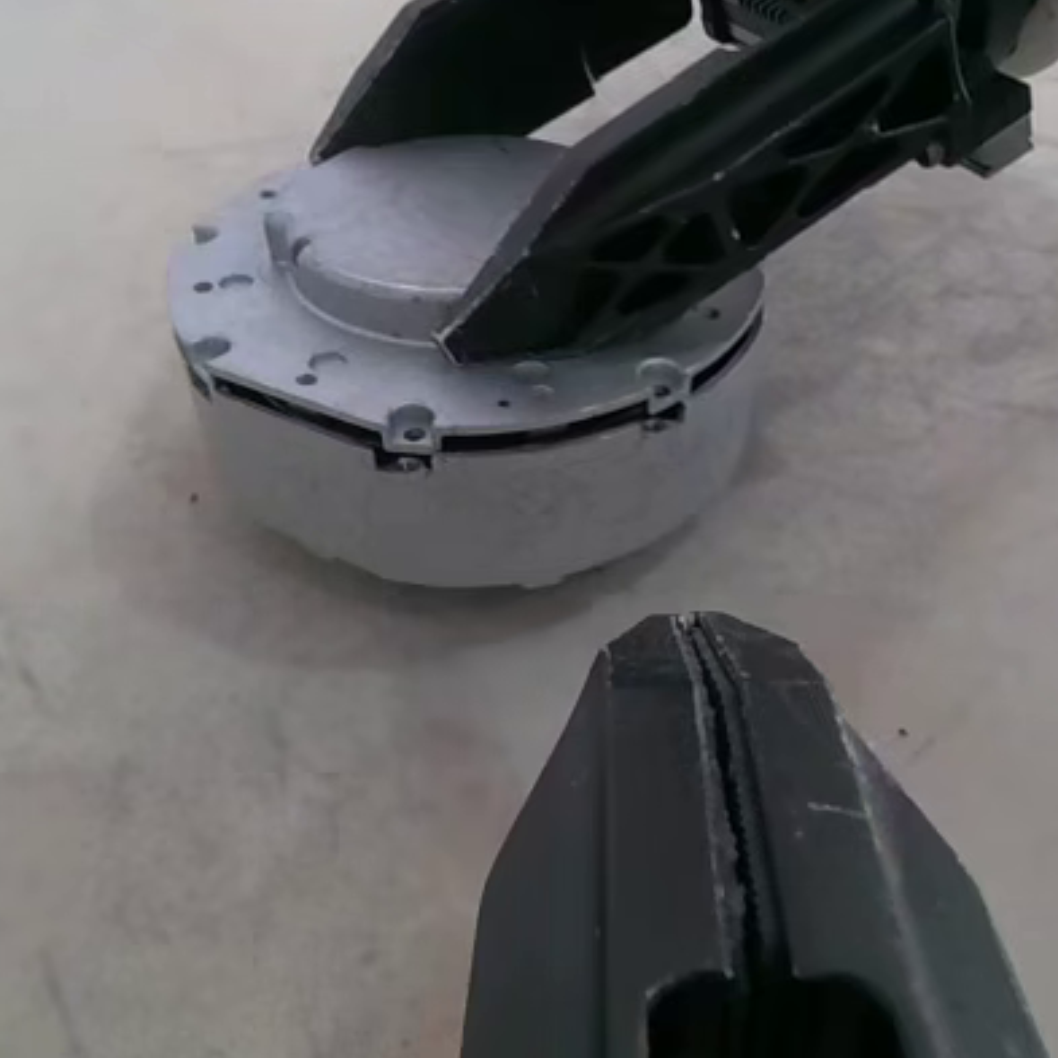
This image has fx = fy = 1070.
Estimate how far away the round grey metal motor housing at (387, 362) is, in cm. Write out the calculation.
Actual size ~ 8.0 cm
Opposite edges: (187, 362), (755, 362)
Size in the image = 755 - 187 = 568 px
Depth = focal length * actual size / size in the image = 1070 * 8.0 / 568 = 15.1 cm
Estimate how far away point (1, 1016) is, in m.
0.120
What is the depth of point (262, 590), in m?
0.162
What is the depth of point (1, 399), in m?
0.193
